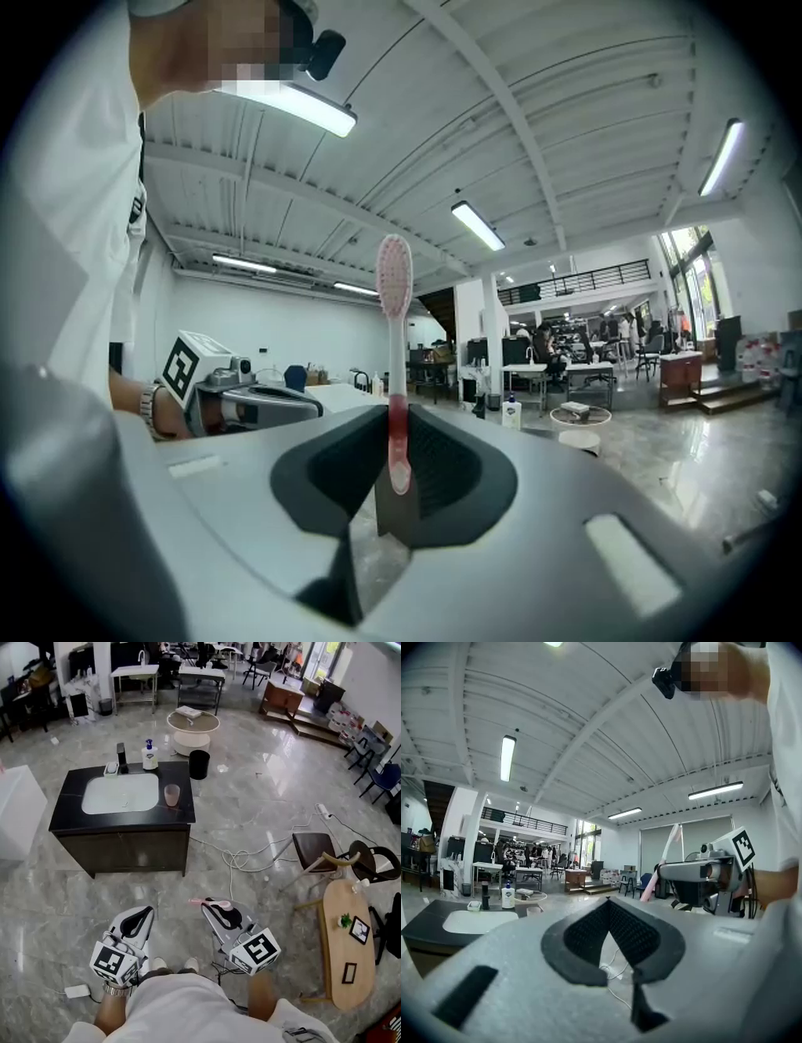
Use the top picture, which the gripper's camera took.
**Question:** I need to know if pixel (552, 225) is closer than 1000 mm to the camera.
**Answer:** no

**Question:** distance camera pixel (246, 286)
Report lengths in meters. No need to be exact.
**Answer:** 3.71 m

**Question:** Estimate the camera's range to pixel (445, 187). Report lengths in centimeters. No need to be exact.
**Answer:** 183 cm

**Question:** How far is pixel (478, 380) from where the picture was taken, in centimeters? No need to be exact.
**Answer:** 299 cm

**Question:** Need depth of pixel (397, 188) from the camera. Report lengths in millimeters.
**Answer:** 1865 mm

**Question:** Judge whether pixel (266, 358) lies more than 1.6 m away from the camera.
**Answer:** yes

